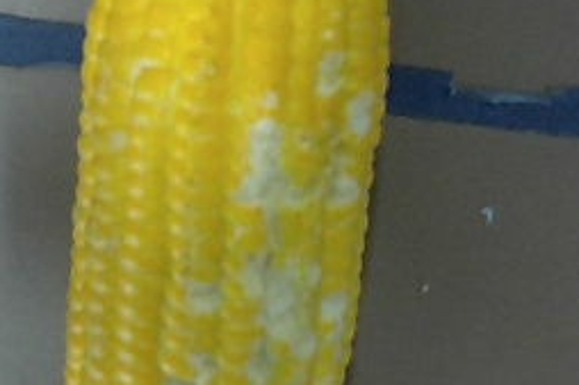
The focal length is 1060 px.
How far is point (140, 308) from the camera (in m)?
0.170
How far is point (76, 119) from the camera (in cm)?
21.0
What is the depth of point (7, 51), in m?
0.208
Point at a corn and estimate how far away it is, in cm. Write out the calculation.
Position in the image: (238, 33)
Edge pixels: (73, 264), (360, 281)
Size in the image = √((360 − 73)² + (281 − 264)²) = 288 px
True size ≈ 4.8 cm
Distance from the camera = focal length × true size / size in the image = 1060 × 4.8 / 288 = 17.7 cm
